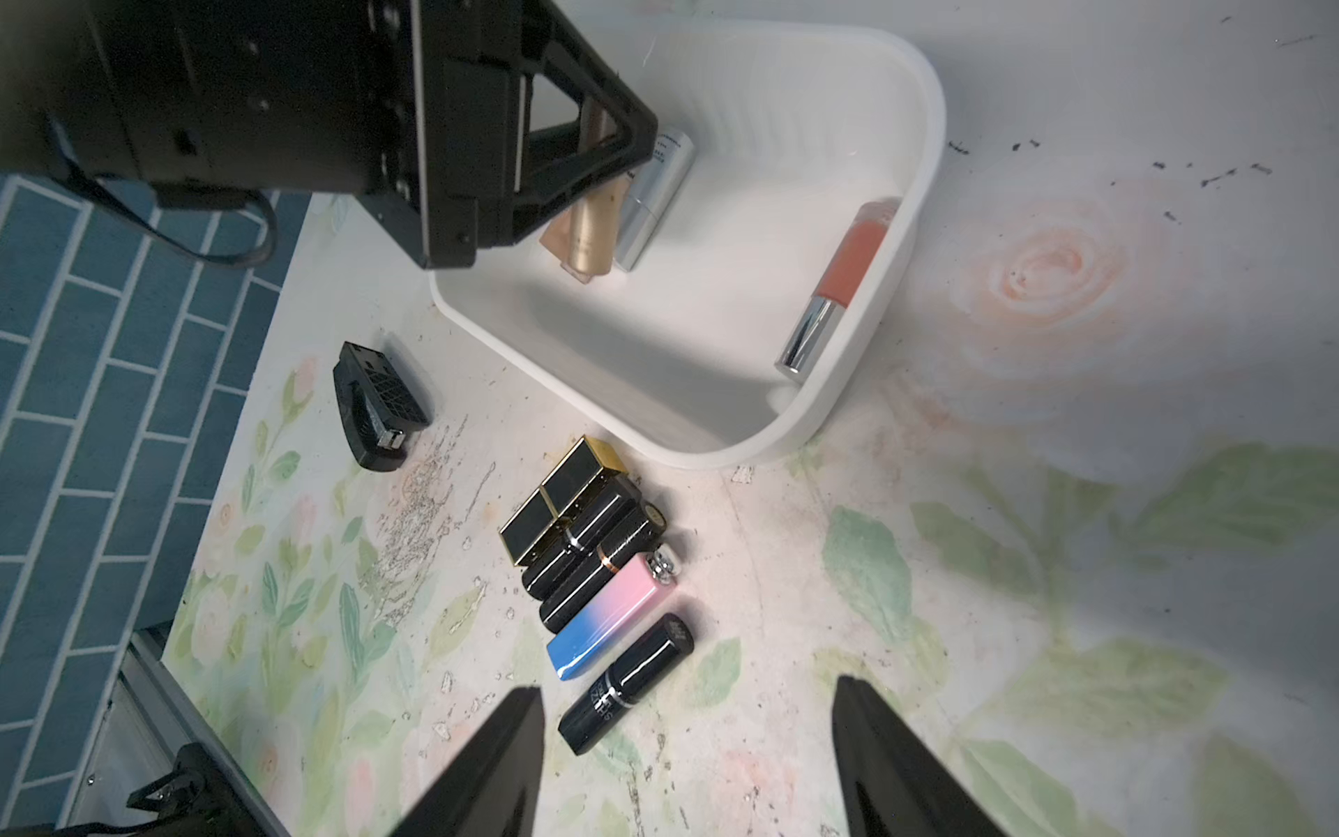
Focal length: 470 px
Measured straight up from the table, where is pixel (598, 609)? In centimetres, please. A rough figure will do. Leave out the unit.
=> 2
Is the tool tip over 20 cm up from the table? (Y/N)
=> N
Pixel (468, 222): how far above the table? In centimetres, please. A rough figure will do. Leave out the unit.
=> 14
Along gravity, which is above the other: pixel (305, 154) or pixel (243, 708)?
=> pixel (305, 154)
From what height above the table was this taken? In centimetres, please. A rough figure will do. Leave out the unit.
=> 22
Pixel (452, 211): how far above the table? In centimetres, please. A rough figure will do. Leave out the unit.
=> 14
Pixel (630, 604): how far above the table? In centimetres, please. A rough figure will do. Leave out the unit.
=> 2
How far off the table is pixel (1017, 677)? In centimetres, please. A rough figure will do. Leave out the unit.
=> 0
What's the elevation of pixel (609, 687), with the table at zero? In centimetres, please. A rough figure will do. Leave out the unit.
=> 2
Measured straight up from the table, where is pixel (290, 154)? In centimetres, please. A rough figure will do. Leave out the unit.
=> 17
